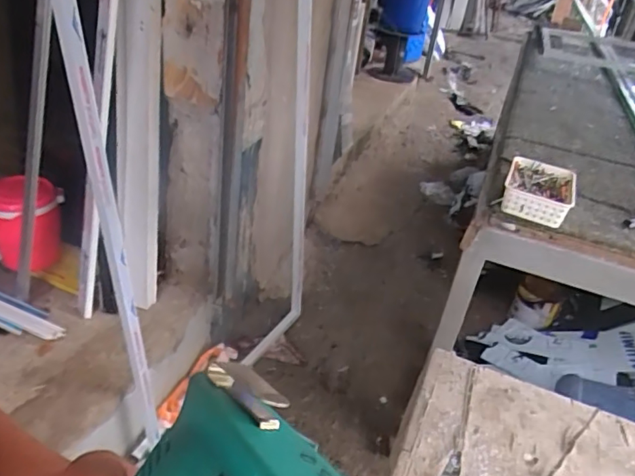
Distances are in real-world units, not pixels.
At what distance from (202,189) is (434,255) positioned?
128.9 centimetres

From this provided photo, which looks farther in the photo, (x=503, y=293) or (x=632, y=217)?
(x=503, y=293)

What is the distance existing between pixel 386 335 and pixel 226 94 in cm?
119.1

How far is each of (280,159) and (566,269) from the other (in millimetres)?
850

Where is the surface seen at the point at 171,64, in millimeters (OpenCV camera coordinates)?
(-369, -438, 1351)

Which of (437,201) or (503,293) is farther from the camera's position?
(437,201)

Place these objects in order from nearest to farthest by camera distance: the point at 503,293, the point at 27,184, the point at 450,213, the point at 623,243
the point at 623,243, the point at 27,184, the point at 503,293, the point at 450,213

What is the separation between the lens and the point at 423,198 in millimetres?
2799

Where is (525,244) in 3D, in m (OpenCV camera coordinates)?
(0.448, 0.014, 1.152)

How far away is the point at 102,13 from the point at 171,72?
23.6 centimetres

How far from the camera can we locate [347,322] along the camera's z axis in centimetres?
215.0

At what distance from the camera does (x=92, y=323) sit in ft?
4.823

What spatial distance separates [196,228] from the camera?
1609mm

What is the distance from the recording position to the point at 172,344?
157.6 centimetres

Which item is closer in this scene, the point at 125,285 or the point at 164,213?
the point at 125,285

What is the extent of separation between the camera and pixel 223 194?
1.511 m

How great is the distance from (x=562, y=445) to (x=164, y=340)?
3.798 ft

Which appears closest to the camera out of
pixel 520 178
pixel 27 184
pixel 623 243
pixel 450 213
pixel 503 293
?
pixel 623 243

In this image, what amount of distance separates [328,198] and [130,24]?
1.153m

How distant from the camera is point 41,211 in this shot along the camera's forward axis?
1513 millimetres

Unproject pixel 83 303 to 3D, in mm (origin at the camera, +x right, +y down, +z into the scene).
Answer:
(-669, 187, 1535)

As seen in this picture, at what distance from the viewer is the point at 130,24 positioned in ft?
4.258

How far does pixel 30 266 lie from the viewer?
1548 mm
